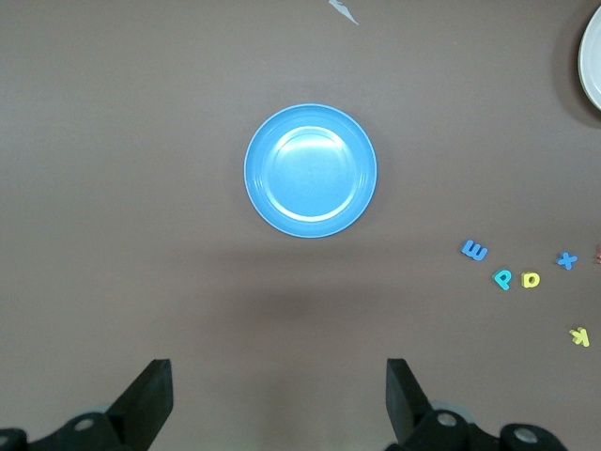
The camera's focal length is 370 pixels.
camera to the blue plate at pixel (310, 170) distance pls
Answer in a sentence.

It's roughly 55.4 cm from the lens.

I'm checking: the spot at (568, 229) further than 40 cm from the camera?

yes

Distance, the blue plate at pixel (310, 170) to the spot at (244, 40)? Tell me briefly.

Just about 21.3 cm.

